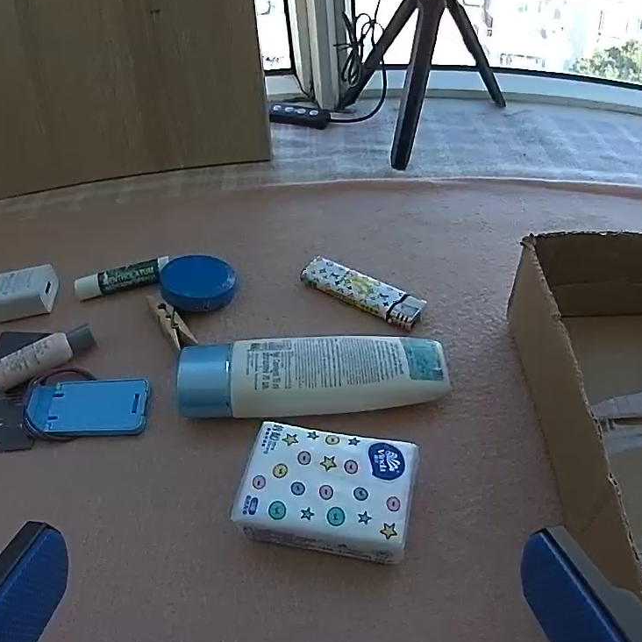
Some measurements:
Prompt: Does the blue cap at (199, 283) need to be pushed right or left to be horizontally centred in the photo?
Response: Right

Prompt: The spot occupied by the white star-printed tissue pack at (316, 489) is where the blue cap at (199, 283) needs to end up; what move in the camera's left/right, up/down and forward/back directions gets it there? (in metres)
Response: Right by 0.070 metres, then down by 0.109 metres, then back by 0.109 metres

Prompt: For grasp planning: is the width of the white star-printed tissue pack more than 0.2 metres?
Response: No

Prompt: Is the blue cap at (199, 283) small enough across to fit between gripper fingers set to 0.02 metres?
Response: No

